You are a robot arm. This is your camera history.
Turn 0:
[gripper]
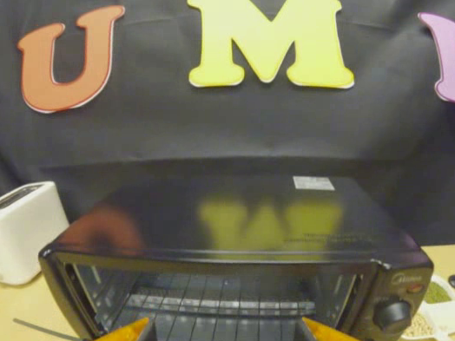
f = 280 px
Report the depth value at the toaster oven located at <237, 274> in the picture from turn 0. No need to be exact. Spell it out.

Eighteen centimetres.

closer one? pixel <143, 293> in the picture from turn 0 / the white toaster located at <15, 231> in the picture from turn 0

Pixel <143, 293> in the picture from turn 0.

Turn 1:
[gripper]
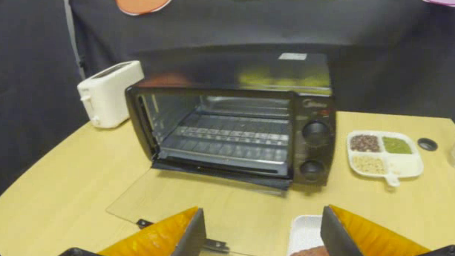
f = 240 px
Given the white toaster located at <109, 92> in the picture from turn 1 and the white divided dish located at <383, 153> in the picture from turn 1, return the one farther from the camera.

The white toaster.

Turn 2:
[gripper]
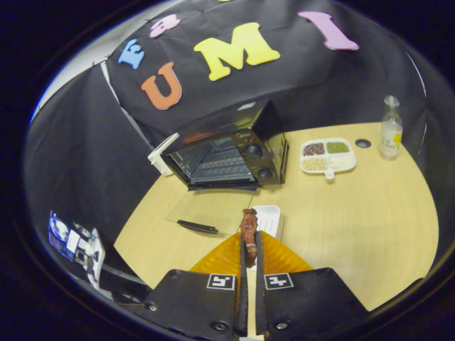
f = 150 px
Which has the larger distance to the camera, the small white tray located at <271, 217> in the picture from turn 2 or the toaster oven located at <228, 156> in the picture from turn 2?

The toaster oven.

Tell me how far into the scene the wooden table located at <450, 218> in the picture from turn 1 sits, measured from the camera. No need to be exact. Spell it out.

Twenty-three centimetres.

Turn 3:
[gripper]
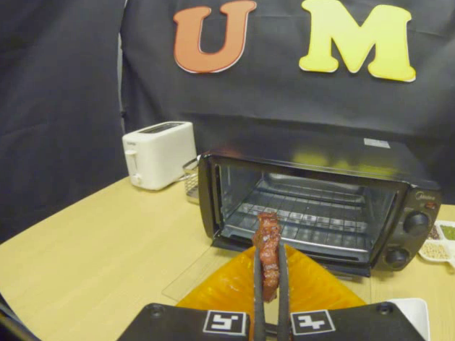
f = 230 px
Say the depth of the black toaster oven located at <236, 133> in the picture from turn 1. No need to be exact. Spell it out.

Fifty centimetres.

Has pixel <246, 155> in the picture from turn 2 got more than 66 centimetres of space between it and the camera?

No.

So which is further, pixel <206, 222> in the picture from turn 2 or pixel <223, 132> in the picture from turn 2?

Pixel <206, 222> in the picture from turn 2.

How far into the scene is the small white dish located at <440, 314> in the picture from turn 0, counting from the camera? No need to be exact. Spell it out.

Twenty-seven centimetres.

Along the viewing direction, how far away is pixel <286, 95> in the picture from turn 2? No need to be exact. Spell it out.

Fifty-four centimetres.

